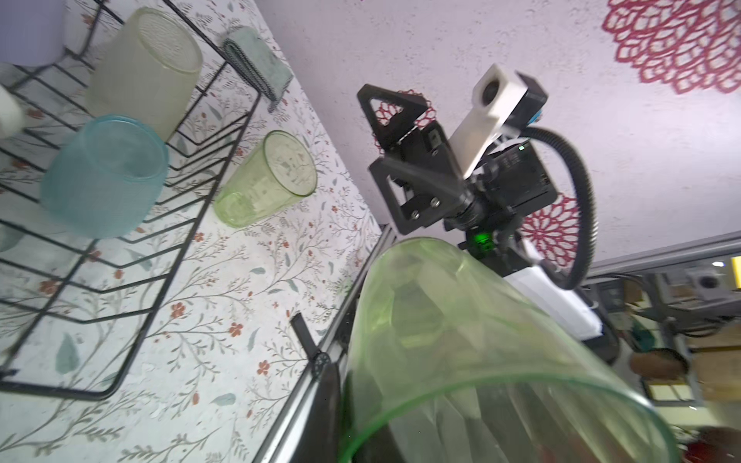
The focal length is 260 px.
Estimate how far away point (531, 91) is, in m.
0.205
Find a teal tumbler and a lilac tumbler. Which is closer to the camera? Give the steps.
Teal tumbler: pixel (104, 179), depth ≈ 18.7 cm
Lilac tumbler: pixel (42, 39), depth ≈ 22.8 cm
Compare the depths: 18.7 < 22.8
Closer to the camera: teal tumbler
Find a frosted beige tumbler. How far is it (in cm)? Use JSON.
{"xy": [145, 76], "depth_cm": 23.2}
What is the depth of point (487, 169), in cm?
30.0
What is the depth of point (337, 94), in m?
0.699
